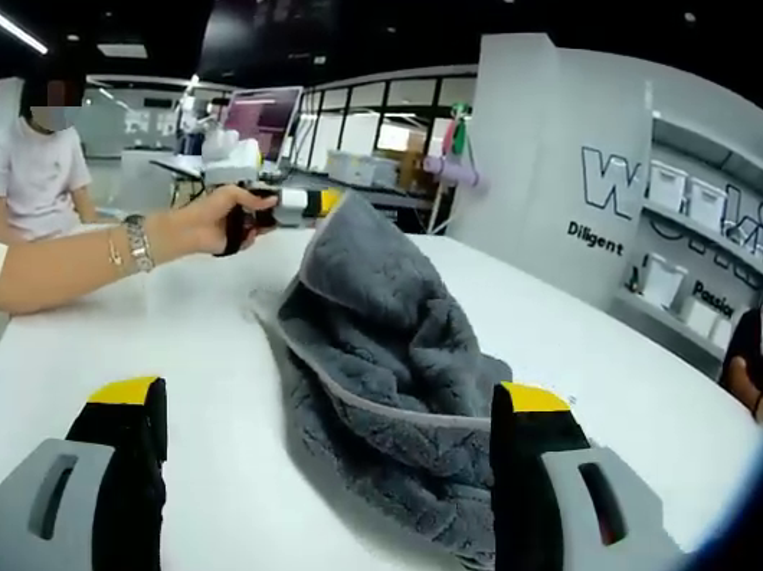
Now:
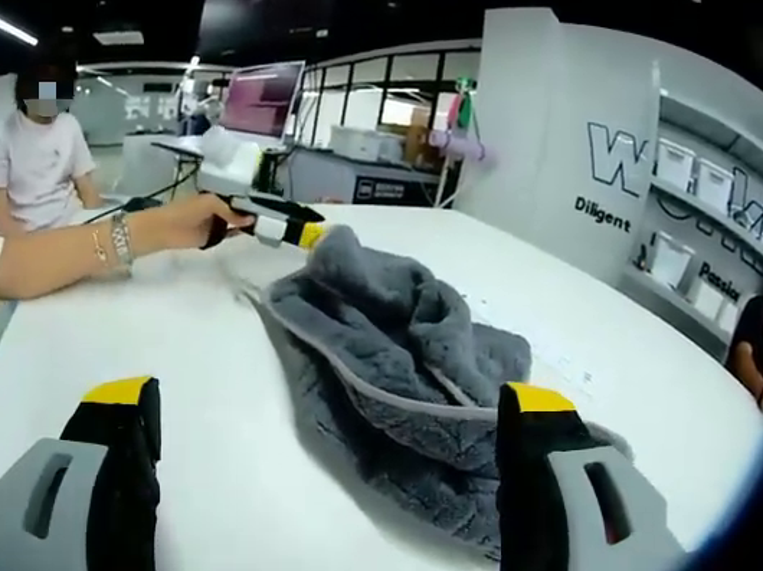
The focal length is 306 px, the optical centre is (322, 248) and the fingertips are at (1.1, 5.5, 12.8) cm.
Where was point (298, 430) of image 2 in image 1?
[289, 441]
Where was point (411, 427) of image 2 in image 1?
[393, 433]
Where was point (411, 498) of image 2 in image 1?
[394, 503]
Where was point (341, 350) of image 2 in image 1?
[332, 368]
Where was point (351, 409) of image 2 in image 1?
[337, 419]
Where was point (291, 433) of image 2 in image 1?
[282, 443]
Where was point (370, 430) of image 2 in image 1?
[353, 439]
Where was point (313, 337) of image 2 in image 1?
[307, 353]
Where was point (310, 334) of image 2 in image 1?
[305, 351]
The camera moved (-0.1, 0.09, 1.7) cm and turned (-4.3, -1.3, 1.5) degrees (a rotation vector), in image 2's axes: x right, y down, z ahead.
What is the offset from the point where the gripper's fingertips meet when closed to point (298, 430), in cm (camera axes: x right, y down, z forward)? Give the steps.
In image 1: (289, 441)
Lens distortion: too large to triangulate
Estimated depth: about 18.5 cm
Right of the camera: about -1.7 cm
Down from the camera: about 12.8 cm
Offset = (right, down, depth) - fingertips = (-1.7, 12.8, 18.5) - (1.1, 5.5, 12.8) = (-2.8, 7.3, 5.7) cm
Between the fingers? no
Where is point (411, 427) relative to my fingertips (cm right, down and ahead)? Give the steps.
In image 1: (393, 433)
Lens distortion: too large to triangulate
Estimated depth: about 14.5 cm
Right of the camera: about 5.0 cm
Down from the camera: about 10.1 cm
Offset = (right, down, depth) - fingertips = (5.0, 10.1, 14.5) - (1.1, 5.5, 12.8) = (3.9, 4.6, 1.7) cm
Between the fingers? no
